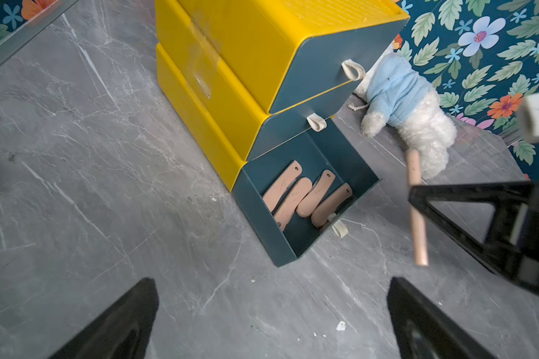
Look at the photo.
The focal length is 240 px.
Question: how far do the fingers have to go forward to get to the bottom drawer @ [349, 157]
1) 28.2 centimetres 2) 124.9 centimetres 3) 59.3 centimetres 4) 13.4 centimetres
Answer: 1

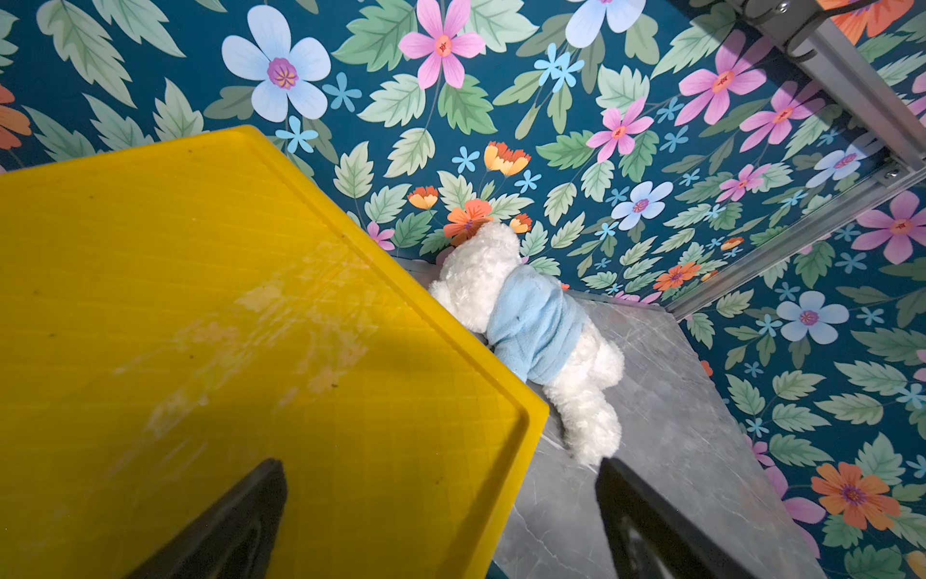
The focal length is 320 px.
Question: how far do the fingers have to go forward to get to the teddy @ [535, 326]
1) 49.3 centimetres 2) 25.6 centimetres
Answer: 2

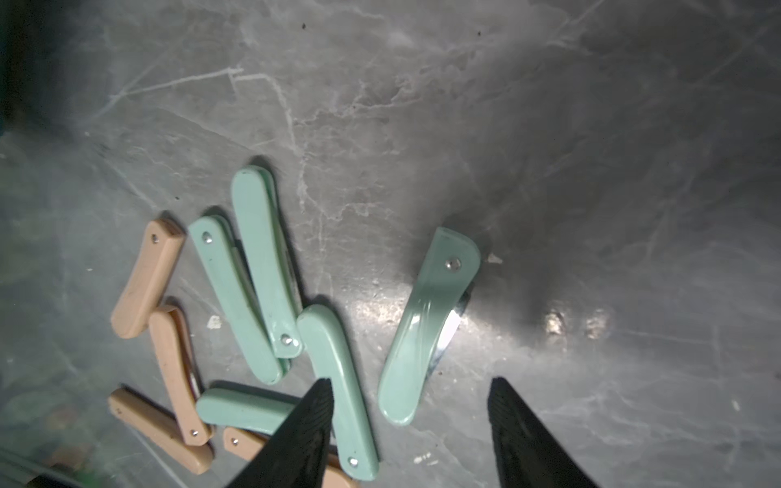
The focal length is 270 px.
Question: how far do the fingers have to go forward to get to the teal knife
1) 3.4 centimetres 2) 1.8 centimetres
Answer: 1

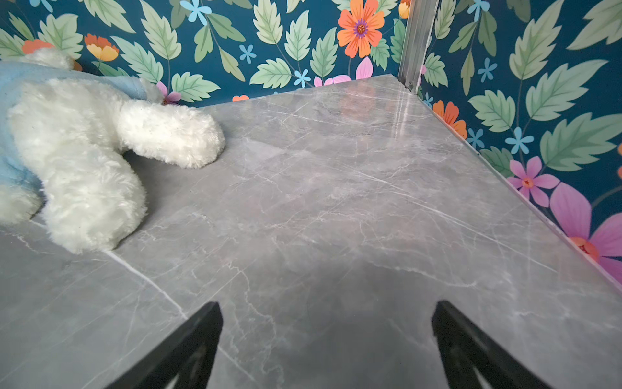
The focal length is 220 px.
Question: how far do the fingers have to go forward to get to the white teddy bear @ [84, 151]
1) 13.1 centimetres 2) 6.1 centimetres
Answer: 1

